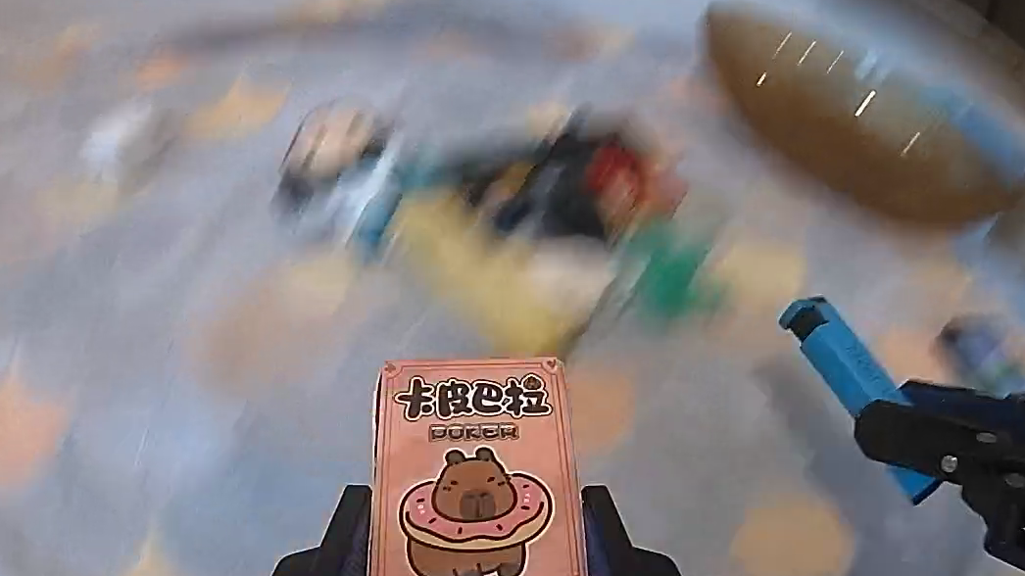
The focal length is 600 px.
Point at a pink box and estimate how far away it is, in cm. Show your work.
Location: (475, 535)
Endpoints: (375, 494), (578, 489)
Apparent size = √((578 − 375)² + (494 − 489)²) = 203 px
True size ≈ 3.8 cm
Distance from the camera = focal length × true size ÷ apparent size = 600 × 3.8 ÷ 203 = 11.2 cm
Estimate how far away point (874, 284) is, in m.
0.275
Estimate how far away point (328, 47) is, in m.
0.325
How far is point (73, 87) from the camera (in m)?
0.302
